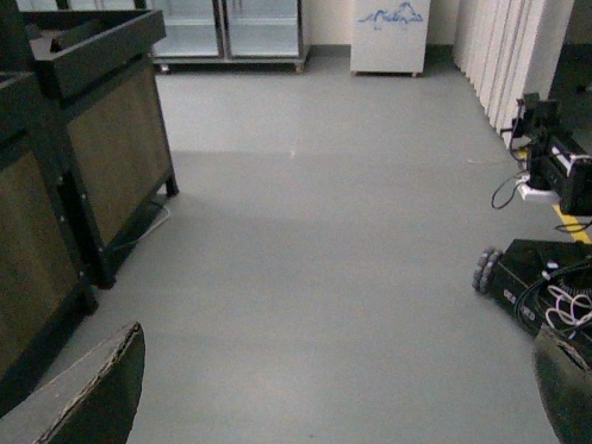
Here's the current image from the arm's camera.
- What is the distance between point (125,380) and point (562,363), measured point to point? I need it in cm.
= 8.2
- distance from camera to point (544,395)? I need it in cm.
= 9.4
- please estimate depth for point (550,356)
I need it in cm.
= 9.2
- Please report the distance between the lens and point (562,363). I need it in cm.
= 8.8
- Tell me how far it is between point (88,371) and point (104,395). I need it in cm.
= 0.5
